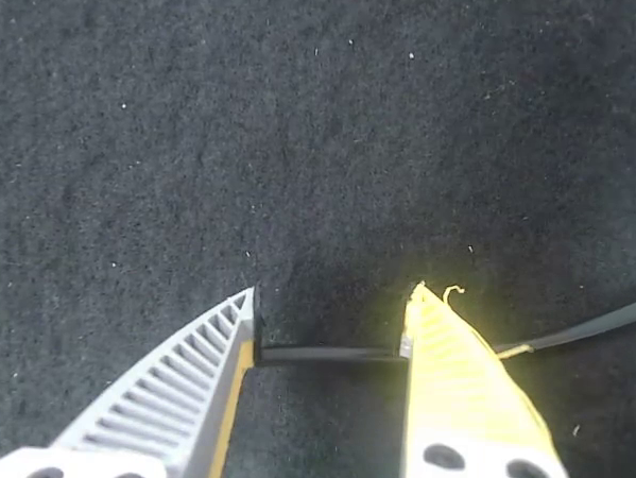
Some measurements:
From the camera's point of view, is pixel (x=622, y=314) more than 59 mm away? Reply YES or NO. YES
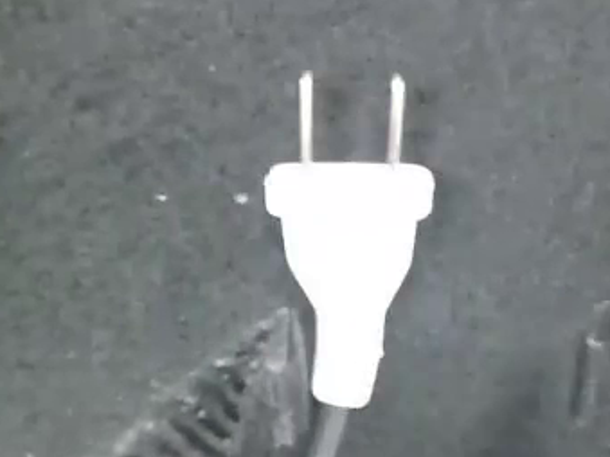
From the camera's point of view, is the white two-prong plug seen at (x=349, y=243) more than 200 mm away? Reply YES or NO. NO
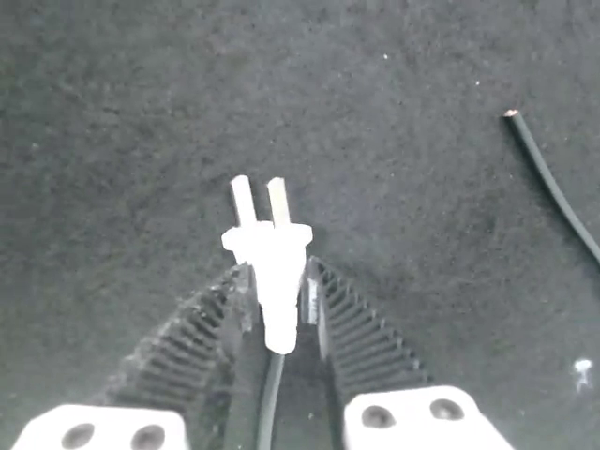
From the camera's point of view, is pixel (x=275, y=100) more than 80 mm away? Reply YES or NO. YES
